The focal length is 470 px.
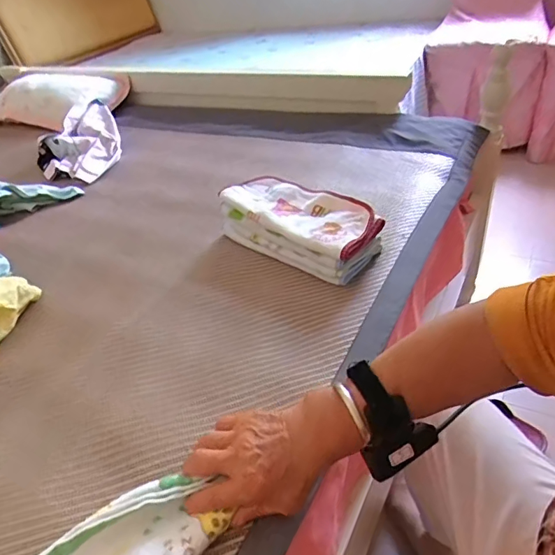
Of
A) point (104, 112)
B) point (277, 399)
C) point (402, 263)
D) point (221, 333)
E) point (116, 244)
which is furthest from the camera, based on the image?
point (104, 112)

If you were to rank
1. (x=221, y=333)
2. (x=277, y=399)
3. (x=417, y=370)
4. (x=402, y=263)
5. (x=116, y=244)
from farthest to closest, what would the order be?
(x=116, y=244) > (x=402, y=263) > (x=221, y=333) > (x=277, y=399) > (x=417, y=370)

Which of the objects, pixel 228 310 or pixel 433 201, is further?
pixel 433 201

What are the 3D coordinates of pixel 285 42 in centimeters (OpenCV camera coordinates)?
(3.8, -110.2, 223.0)

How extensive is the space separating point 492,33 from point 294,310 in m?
1.771

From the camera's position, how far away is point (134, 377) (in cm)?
58.4

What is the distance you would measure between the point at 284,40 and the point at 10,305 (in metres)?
1.968

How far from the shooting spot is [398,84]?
3.532 feet

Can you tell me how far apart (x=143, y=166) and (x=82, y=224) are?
246 mm

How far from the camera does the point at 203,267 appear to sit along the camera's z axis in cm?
75.0

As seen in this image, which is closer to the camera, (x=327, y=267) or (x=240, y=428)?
(x=240, y=428)

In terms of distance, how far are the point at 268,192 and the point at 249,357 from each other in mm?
307

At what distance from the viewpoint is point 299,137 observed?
3.645ft

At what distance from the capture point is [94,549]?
1.388ft

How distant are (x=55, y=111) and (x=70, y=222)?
562 mm

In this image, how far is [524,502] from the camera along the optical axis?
50.0cm

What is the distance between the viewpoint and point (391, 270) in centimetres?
69.7

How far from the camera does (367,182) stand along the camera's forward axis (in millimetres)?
902

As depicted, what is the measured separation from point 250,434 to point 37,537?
0.231m

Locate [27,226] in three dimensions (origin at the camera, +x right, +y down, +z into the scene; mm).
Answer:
(-492, -101, 935)

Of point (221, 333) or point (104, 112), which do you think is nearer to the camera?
point (221, 333)

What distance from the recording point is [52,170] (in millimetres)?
1081

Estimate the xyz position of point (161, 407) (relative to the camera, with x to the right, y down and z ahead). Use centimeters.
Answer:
(-13.4, 15.0, 55.1)
